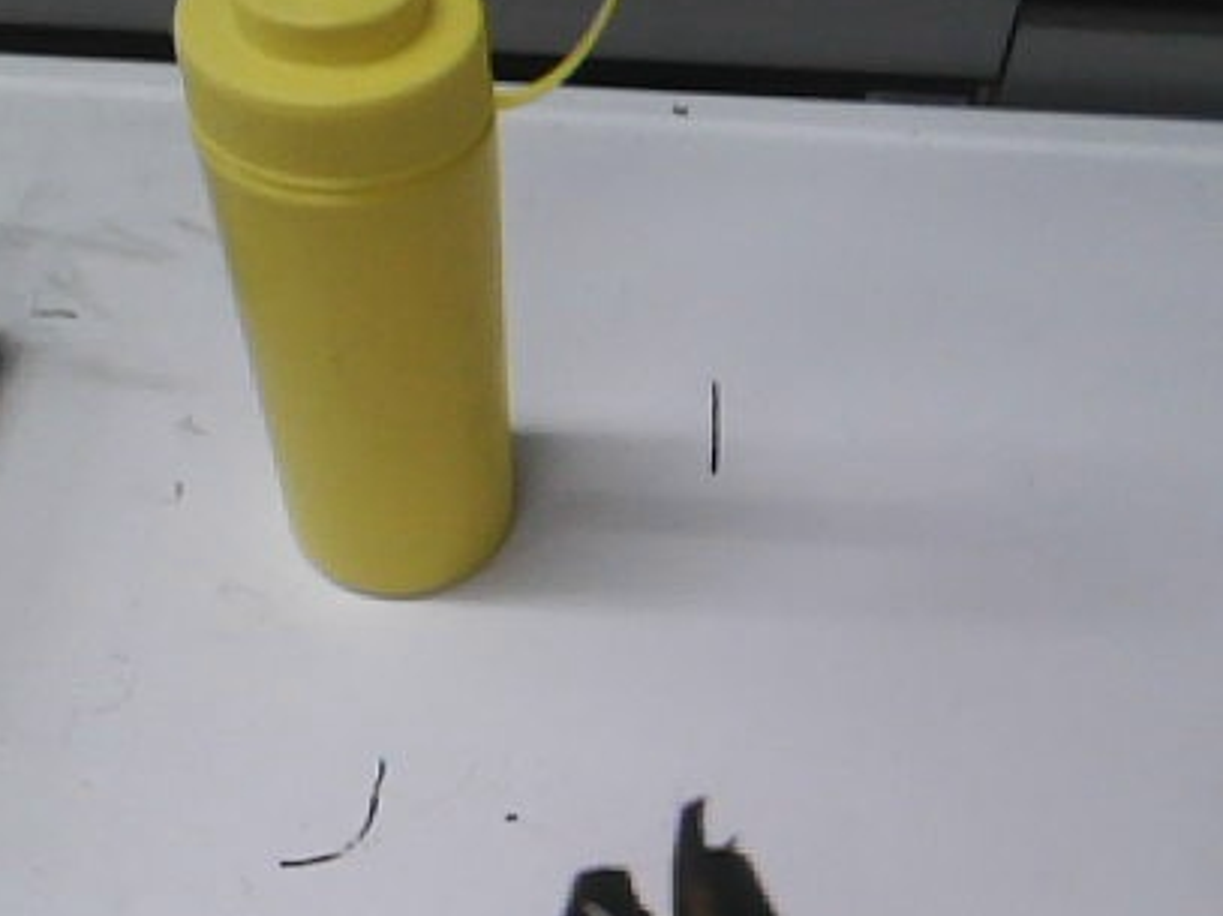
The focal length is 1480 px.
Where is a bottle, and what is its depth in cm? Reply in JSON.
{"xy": [332, 37], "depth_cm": 27.7}
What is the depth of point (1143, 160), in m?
0.537
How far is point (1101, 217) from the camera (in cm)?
51.6
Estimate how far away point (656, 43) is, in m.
0.539
